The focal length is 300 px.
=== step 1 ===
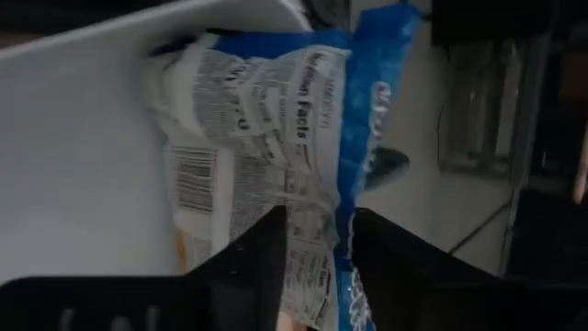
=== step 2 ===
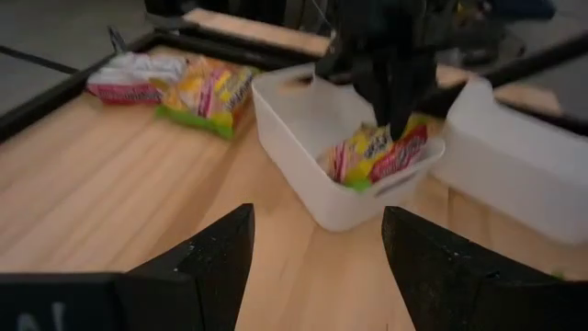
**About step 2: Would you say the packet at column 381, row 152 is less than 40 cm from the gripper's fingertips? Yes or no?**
yes

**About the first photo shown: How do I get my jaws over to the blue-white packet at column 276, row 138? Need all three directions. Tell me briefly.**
The move is 1.7 cm left, 2.9 cm up and 0.7 cm forward.

